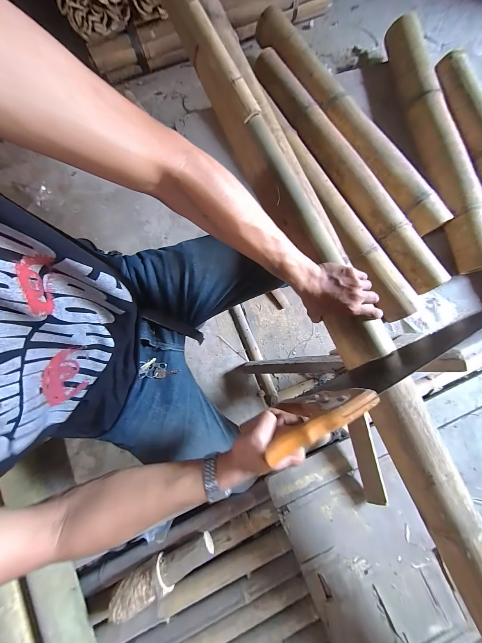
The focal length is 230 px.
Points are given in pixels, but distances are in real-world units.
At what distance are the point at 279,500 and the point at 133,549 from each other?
42.9 cm

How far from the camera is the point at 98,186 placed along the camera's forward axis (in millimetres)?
834

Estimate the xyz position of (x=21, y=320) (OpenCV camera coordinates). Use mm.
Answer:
(-235, -2, 247)

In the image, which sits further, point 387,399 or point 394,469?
point 394,469

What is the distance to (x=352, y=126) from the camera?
0.787 metres

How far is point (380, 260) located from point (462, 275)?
0.339 metres

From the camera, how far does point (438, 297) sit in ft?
2.552

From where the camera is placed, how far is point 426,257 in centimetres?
70.7

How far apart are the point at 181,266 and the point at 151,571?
2.433ft

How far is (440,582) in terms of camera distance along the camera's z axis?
62.3 cm

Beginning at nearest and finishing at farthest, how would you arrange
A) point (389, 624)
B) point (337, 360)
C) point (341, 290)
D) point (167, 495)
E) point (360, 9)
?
point (167, 495) < point (341, 290) < point (337, 360) < point (389, 624) < point (360, 9)

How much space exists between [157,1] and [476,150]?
3.996 ft

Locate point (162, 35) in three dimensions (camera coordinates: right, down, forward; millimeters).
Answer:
(-295, -1071, 868)

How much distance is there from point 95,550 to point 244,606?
609mm

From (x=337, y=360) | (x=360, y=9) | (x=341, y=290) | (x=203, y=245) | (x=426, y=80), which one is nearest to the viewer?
(x=341, y=290)

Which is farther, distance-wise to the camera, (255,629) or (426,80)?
(426,80)

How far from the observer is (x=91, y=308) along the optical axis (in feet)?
1.123

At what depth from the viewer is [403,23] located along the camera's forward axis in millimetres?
854

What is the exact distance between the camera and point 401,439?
0.433 metres

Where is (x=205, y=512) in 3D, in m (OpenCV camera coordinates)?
(-0.103, 0.549, 0.666)

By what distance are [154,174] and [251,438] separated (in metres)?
0.319

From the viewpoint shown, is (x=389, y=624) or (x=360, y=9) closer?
(x=389, y=624)

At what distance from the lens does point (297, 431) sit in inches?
11.96
